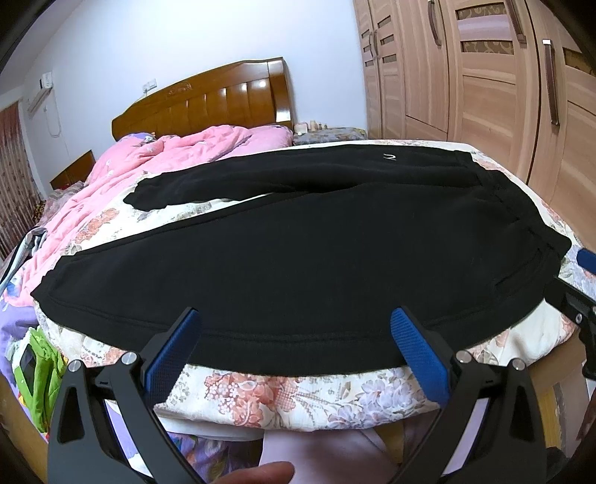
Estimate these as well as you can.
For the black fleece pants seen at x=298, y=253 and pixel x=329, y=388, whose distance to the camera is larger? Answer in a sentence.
Of the two, the black fleece pants seen at x=298, y=253 and pixel x=329, y=388, the farther is the black fleece pants seen at x=298, y=253.
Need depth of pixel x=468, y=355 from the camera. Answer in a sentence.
From where the picture was taken, pixel x=468, y=355 is about 6.2 cm away.
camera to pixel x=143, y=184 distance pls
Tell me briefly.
In camera coordinates, pixel x=143, y=184 has a depth of 56.3 cm.
